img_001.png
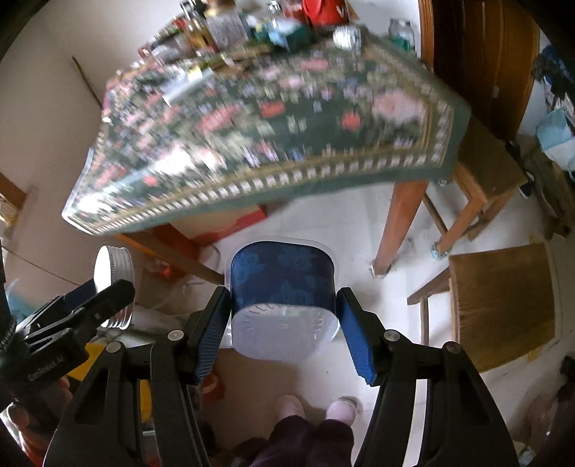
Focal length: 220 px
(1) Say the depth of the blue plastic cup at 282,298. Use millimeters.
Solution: 95 millimeters
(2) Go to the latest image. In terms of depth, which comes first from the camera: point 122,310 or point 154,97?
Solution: point 122,310
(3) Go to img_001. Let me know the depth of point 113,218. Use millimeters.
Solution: 344 millimeters
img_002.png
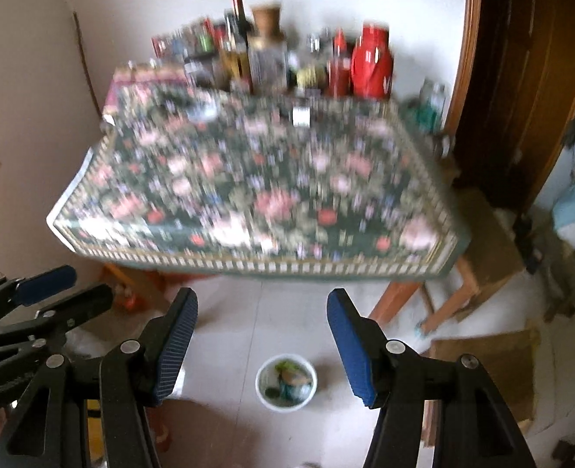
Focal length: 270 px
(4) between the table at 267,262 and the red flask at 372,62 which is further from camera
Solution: the red flask
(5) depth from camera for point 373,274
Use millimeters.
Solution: 400 millimeters
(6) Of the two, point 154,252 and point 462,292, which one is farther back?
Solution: point 462,292
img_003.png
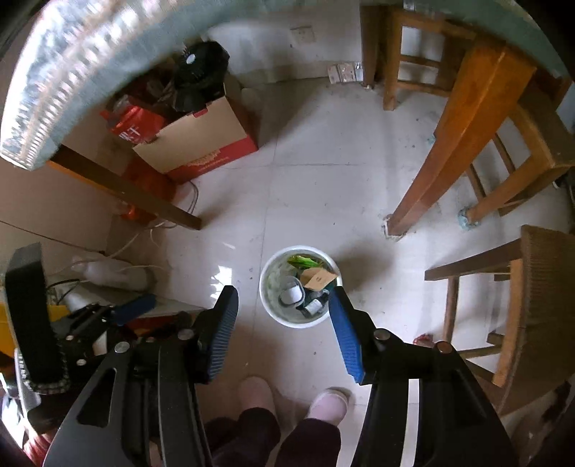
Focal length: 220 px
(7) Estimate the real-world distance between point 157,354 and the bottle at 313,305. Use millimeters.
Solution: 463 millimeters
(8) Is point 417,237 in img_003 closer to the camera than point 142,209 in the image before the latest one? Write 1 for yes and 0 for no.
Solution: 0
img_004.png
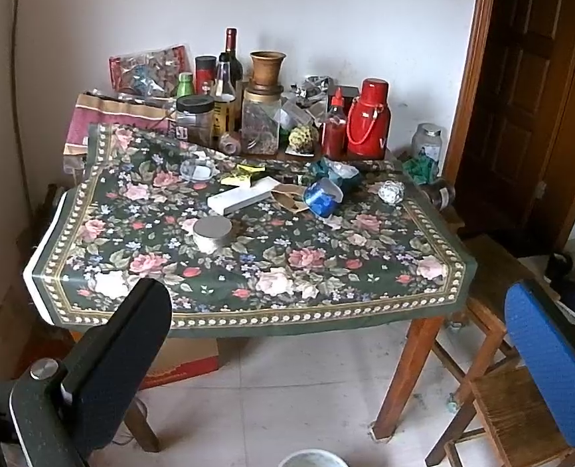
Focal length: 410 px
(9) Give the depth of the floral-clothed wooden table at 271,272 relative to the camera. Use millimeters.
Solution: 639 millimeters
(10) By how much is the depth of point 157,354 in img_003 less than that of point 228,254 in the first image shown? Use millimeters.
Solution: 944 millimeters
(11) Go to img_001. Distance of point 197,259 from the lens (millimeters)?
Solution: 1048 millimeters
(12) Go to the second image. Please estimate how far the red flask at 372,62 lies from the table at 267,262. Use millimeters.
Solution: 498 millimeters
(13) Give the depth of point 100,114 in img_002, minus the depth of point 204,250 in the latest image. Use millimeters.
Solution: 244 millimeters
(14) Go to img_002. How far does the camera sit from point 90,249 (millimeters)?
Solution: 443 millimeters
